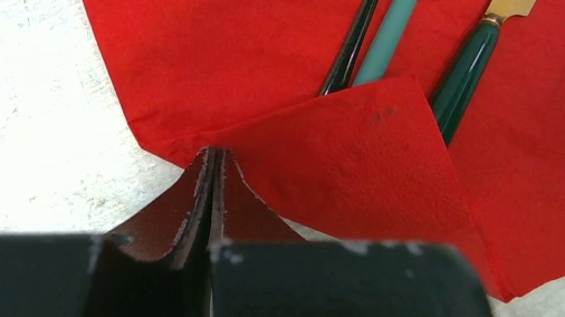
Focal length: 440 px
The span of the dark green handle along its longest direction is 0.042 m.
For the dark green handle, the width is 0.011 m.
